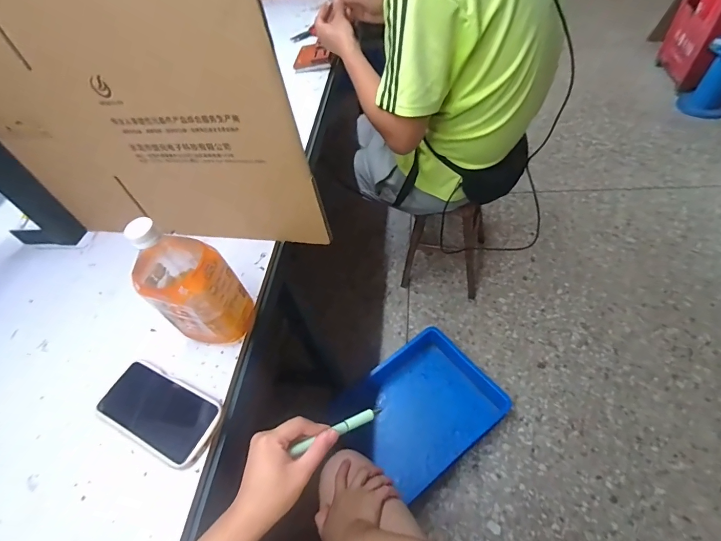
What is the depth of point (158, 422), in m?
0.44
